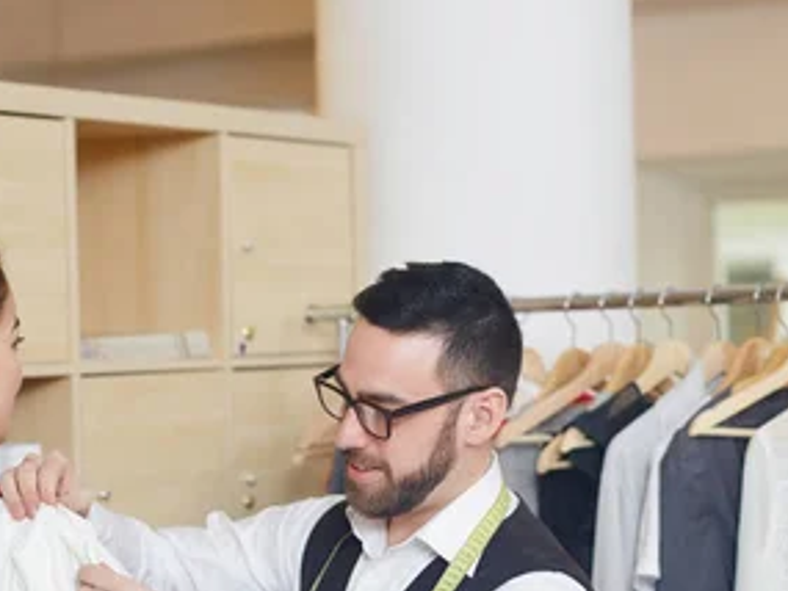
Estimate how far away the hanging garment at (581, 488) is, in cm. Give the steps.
Edges: (632, 382), (569, 556)
Physical size ≈ 29.1 cm
Apparent size = sqrt((632 - 569)^2 + (556 - 382)^2) = 185 px
Focal length ≈ 2120 px
Depth = focal length * physical size / apparent size = 2120 * 29.1 / 185 = 333.5 cm
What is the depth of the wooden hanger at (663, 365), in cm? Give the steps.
Edges: (679, 341), (649, 395)
Physical size ≈ 10.0 cm
Apparent size = sqrt((679 - 649)^2 + (395 - 341)^2) = 62 px
Depth = focal length * physical size / apparent size = 2120 * 10.0 / 62 = 341.9 cm
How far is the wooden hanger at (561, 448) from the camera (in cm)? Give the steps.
Edges: (538, 473), (582, 433)
Physical size ≈ 9.2 cm
Apparent size = sqrt((582 - 538)^2 + (473 - 433)^2) = 59 px
Depth = focal length * physical size / apparent size = 2120 * 9.2 / 59 = 330.6 cm
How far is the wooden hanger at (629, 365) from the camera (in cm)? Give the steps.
Edges: (638, 342), (615, 392)
Physical size ≈ 9.0 cm
Apparent size = sqrt((638 - 615)^2 + (392 - 342)^2) = 55 px
Depth = focal length * physical size / apparent size = 2120 * 9.0 / 55 = 346.9 cm
